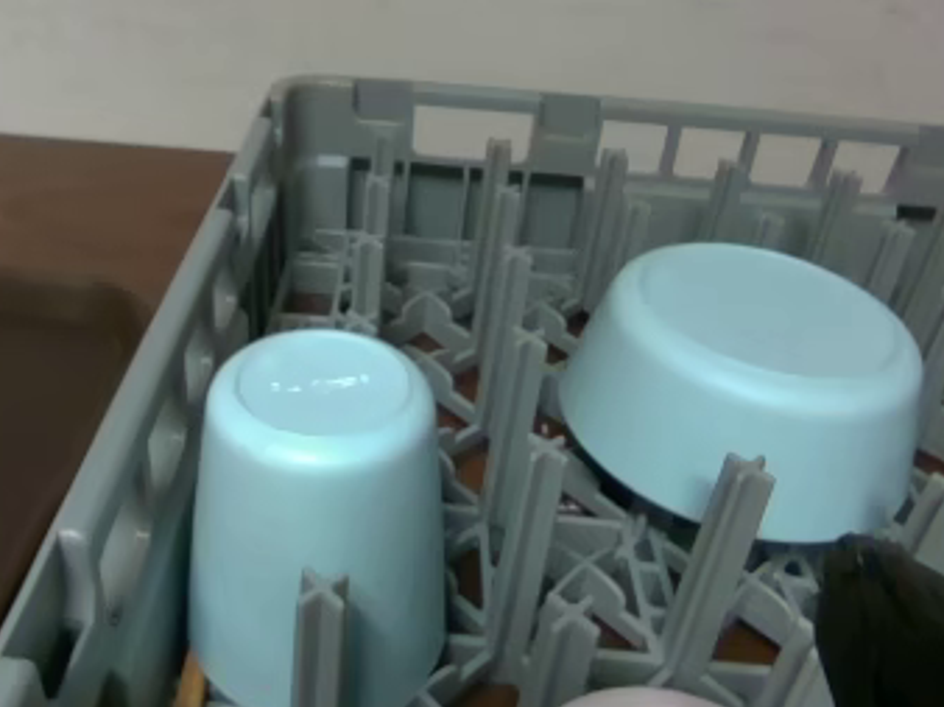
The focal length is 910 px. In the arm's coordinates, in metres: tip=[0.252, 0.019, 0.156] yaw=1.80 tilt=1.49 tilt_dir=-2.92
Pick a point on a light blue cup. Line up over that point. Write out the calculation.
Light blue cup: pixel (319, 465)
Where the gripper would land: below the image
Offset right in the image ~ -0.005 m
Offset up in the image ~ 0.096 m
Image right, in the arm's axes = (cos(yaw), sin(yaw)) = (cos(1.80), sin(1.80)) = (-0.227, 0.974)
Image up, in the arm's axes = (-sin(yaw), cos(yaw)) = (-0.974, -0.227)
Move = offset right * image right + offset up * image up = -0.005 * (-0.227, 0.974) + 0.096 * (-0.974, -0.227) = (-0.092, -0.027) m
Goal = tip + move = (0.252, 0.019) + (-0.092, -0.027) = (0.160, -0.008) m
Distance to move = sqrt((-0.092)**2 + (-0.027)**2) = 0.096 m
Already lined up (within 0.02 m)? 0.096 >= 0.02, so no
